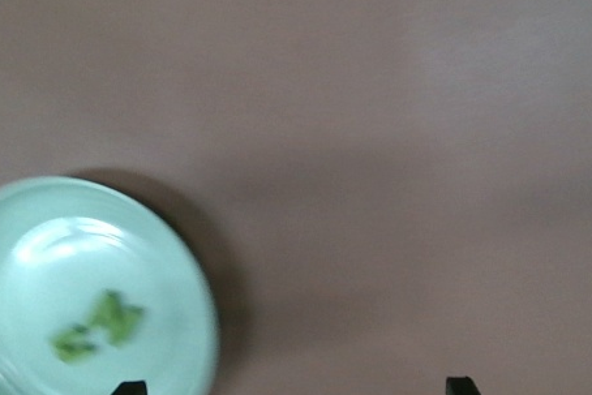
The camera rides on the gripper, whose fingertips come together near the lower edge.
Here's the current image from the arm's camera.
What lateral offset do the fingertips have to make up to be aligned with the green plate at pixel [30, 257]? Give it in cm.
Estimate: 20.1 centimetres to the left.
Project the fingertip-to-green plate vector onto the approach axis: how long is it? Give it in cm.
19.4 centimetres.
